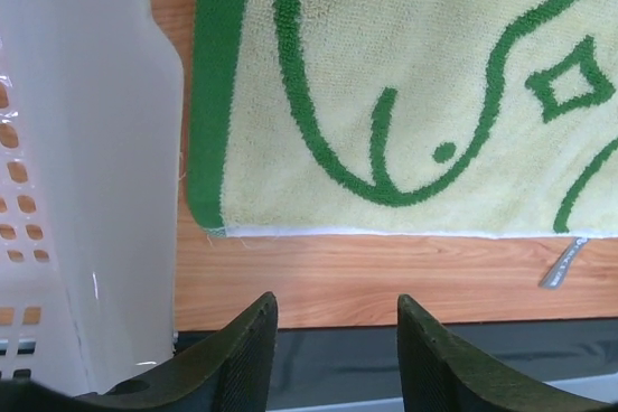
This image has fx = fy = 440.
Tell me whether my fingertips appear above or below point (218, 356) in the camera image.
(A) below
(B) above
B
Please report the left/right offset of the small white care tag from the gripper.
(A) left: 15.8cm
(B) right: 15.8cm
B
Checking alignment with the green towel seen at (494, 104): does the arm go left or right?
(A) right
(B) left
A
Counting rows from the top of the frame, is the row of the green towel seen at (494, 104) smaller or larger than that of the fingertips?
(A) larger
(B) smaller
B
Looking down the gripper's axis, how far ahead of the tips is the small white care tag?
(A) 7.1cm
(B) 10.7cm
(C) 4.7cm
B
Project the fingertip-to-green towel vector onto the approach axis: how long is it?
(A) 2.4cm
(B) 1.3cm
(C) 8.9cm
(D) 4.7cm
C
